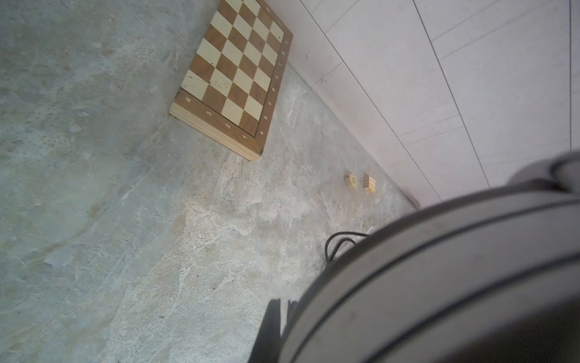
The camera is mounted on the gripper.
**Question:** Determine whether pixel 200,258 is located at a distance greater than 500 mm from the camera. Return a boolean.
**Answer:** False

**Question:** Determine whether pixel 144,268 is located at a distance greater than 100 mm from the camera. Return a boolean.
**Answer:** True

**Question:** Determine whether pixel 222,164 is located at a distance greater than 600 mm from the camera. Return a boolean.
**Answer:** False

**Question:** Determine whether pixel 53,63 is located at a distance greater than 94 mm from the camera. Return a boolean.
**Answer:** True

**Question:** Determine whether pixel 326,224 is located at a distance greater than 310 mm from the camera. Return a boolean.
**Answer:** True

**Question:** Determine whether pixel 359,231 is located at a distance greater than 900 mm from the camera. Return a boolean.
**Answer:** False

